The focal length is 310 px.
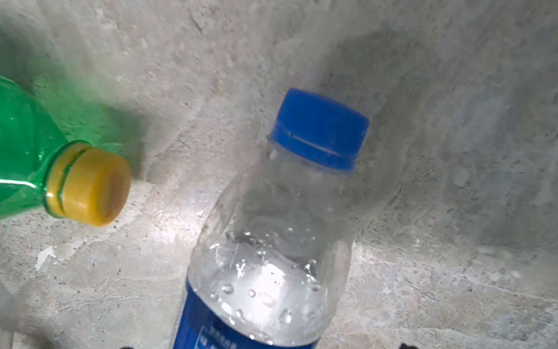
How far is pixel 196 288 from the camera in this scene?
101 millimetres

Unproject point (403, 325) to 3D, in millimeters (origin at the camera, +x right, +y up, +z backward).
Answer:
(57, -65, -146)

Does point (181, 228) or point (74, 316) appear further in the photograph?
point (74, 316)

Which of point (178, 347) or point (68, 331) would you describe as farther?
point (68, 331)

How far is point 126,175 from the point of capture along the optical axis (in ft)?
0.45

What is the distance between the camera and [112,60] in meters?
0.14

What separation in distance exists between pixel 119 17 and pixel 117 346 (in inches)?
6.86

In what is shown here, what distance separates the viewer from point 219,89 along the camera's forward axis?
13.6cm

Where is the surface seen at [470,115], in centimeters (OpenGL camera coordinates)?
(7.1, 2.0, -12.1)

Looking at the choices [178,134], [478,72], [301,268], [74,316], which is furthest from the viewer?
[74,316]

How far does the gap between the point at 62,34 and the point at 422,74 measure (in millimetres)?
158

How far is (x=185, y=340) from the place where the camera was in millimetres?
105

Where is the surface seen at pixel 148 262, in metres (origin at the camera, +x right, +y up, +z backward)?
(-0.071, -0.045, -0.166)

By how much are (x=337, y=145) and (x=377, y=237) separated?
57mm

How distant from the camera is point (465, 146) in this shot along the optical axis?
124 mm

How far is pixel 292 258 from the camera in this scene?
9.2 centimetres

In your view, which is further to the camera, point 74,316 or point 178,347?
point 74,316

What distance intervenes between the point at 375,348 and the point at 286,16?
5.75 inches

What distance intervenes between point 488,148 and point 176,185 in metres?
0.13

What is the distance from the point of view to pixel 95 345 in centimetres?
19.0

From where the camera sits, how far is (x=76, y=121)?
0.505 ft

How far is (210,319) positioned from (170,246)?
2.86 inches

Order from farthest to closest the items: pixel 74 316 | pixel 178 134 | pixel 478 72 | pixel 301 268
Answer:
pixel 74 316, pixel 178 134, pixel 478 72, pixel 301 268
